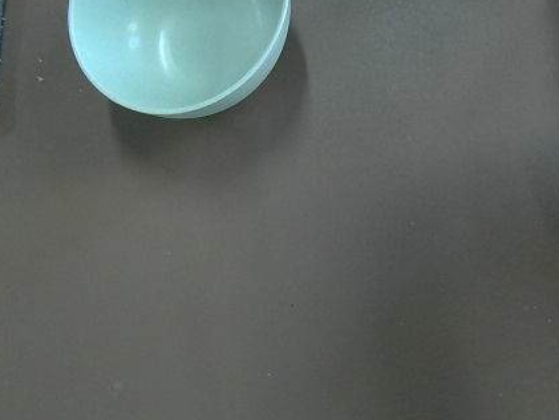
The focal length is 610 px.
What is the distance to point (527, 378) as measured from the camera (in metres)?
0.331

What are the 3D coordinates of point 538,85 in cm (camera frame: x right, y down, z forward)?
(15.1, -7.3, 35.5)

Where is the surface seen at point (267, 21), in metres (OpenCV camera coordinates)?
(-0.007, -0.117, 0.389)

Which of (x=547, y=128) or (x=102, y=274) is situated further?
(x=102, y=274)

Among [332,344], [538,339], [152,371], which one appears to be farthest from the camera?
[152,371]

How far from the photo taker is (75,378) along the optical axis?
15.71 inches

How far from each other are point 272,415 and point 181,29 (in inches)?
9.88

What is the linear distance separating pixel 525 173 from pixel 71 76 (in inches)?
12.07

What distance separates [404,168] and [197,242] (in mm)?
138

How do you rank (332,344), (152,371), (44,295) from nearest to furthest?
(332,344)
(152,371)
(44,295)

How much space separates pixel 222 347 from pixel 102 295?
3.47 inches

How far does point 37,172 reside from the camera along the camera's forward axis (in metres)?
0.430

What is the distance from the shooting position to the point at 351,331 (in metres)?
0.360

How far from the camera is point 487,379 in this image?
1.103ft

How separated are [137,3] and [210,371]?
0.237 meters

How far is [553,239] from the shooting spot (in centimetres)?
33.9

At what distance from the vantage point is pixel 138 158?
413 millimetres

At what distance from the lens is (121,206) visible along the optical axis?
41.1 cm

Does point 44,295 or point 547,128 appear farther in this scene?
point 44,295

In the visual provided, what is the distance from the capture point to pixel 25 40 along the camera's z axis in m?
0.451

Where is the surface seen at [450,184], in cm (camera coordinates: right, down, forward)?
(10.1, -1.5, 35.9)

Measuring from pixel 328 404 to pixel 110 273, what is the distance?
16.4 centimetres

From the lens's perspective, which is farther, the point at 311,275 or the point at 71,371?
the point at 71,371
